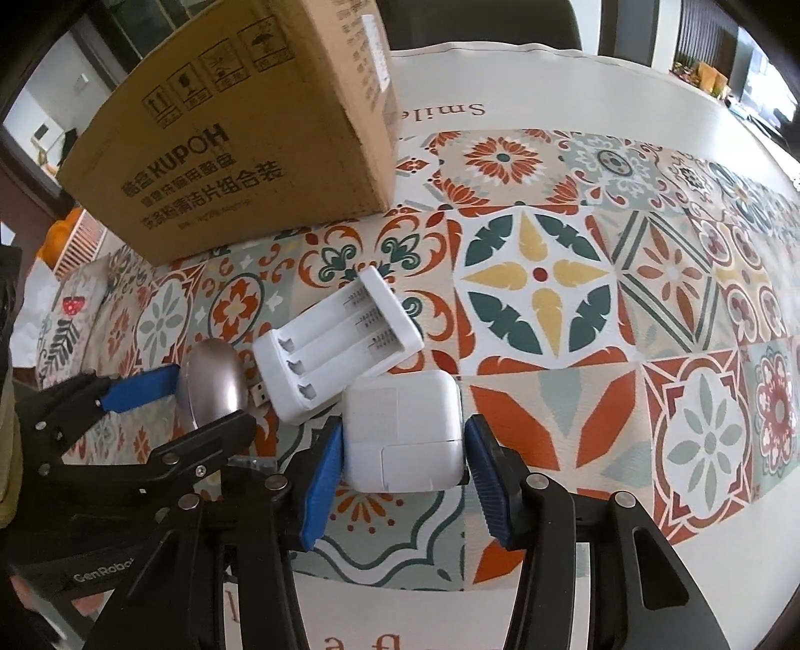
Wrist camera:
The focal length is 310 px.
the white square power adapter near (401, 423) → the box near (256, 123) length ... 14.4 cm
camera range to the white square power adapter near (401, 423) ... 10.4 cm
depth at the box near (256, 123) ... 10.1 cm
